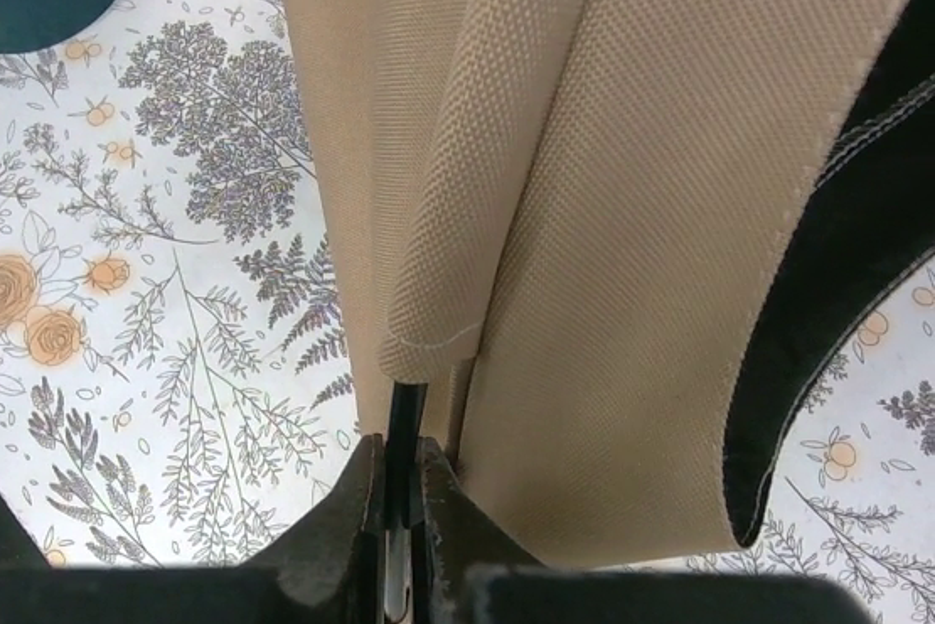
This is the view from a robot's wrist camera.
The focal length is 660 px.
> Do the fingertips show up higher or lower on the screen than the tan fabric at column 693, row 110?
lower
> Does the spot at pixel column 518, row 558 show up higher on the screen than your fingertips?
no
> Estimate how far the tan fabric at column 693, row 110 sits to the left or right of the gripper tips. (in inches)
right: 1.7
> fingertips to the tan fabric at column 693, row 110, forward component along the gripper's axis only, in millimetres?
7
